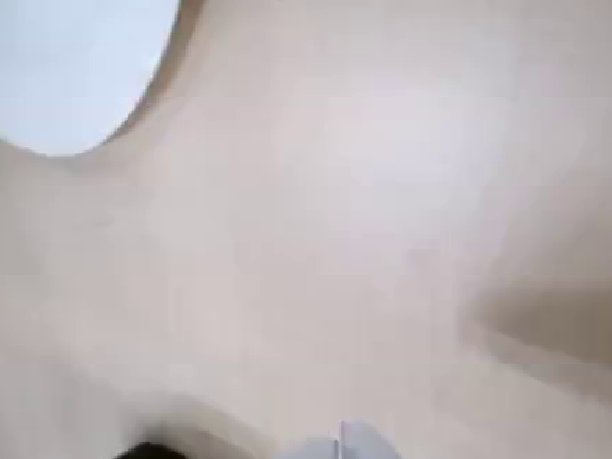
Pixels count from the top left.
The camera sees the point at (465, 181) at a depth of 11 centimetres.
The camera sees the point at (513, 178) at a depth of 11 centimetres.
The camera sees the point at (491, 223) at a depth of 11 centimetres.
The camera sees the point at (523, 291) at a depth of 12 centimetres.
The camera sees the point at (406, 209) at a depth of 12 centimetres.
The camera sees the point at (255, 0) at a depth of 12 centimetres.
